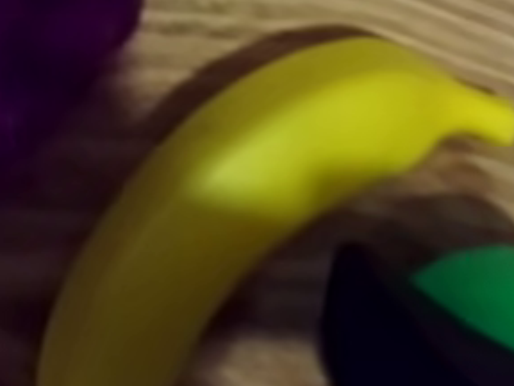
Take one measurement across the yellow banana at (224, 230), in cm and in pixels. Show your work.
Physical span ~ 11.0 cm
Opposite edges: (38, 379), (432, 65)
Apparent span = sqrt((432 - 38)**2 + (379 - 65)**2) = 504 px
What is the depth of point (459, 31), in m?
0.159
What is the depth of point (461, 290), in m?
0.131
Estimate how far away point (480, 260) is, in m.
0.134
